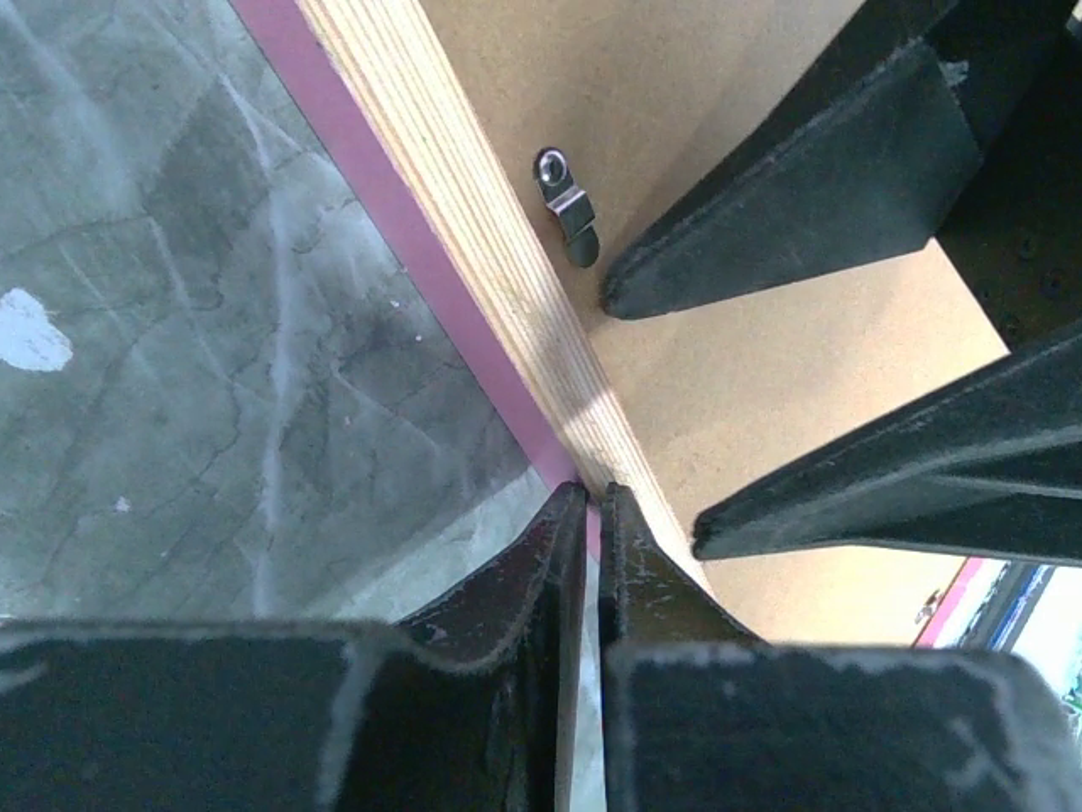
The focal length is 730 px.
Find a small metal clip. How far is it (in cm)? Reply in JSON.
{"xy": [568, 202], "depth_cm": 13.1}
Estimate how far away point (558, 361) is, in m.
0.129
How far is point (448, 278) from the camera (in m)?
0.125
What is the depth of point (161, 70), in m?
0.094
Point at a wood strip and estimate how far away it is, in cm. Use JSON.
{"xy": [374, 32], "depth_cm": 9.4}
